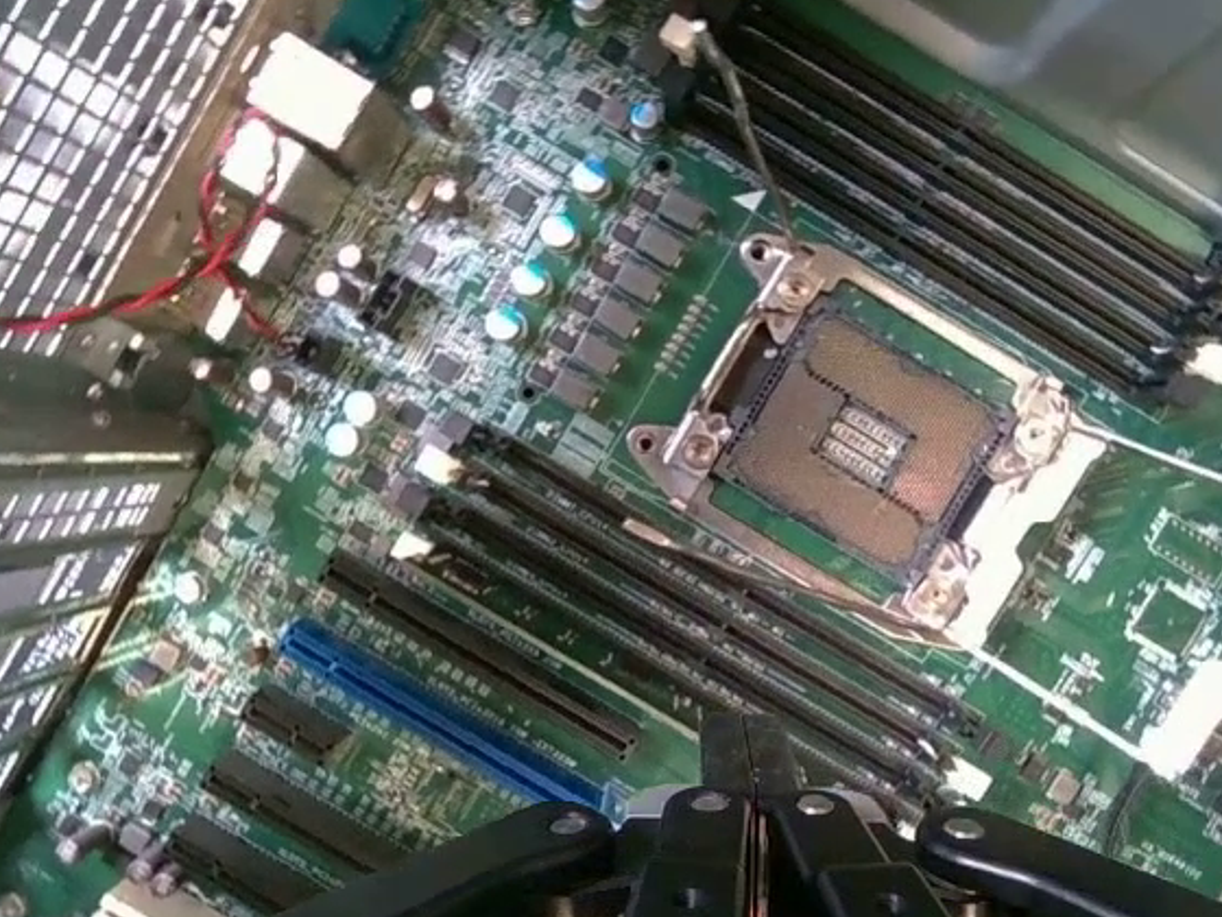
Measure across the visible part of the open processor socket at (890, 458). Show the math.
True span: about 8.5 cm
Endpoints: (721, 357), (1022, 538)
Span in pixels = sqrt((1022 - 721)^2 + (538 - 357)^2) = 351 px
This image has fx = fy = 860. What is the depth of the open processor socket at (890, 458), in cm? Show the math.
Depth = focal length * true span / span in pixels = 860 * 8.5 / 351 = 20.8 cm
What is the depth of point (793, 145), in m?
0.212
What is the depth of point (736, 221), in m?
0.214
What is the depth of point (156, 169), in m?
0.177
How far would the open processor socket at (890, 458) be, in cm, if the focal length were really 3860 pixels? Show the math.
Depth = focal length * true span / span in pixels = 3860 * 8.5 / 351 = 93.5 cm
